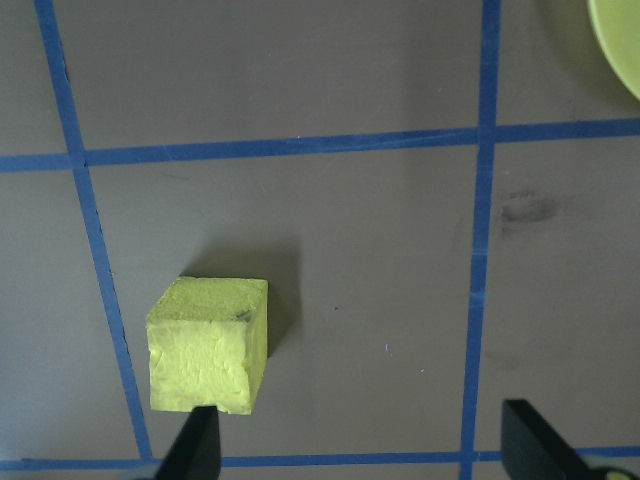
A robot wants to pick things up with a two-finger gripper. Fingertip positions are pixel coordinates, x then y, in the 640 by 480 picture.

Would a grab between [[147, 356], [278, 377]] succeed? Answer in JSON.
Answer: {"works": true}

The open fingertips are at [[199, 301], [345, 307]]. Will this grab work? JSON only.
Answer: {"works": false, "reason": "finger_hits_object"}

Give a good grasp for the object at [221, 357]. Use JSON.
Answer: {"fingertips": [[146, 334], [279, 342]]}

